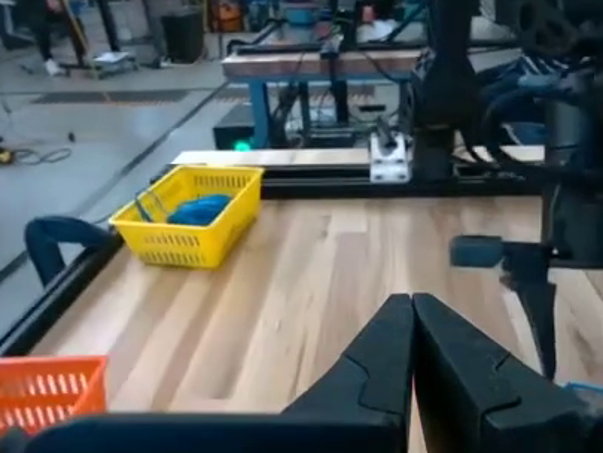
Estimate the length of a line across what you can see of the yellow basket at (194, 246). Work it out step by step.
Physical span: about 14.6 cm
Edge pixels: (117, 213), (255, 218)
Span in the image = sqrt((255 - 117)^2 + (218 - 213)^2) = 138 px
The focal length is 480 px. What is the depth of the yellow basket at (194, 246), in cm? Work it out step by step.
Distance = focal length * physical span / span in the image = 480 * 14.6 / 138 = 50.8 cm
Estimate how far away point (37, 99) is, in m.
4.512
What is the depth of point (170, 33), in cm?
529.2
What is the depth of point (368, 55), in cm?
156.3
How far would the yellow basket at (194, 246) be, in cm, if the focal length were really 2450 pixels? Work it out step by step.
Distance = focal length * physical span / span in the image = 2450 * 14.6 / 138 = 259.2 cm
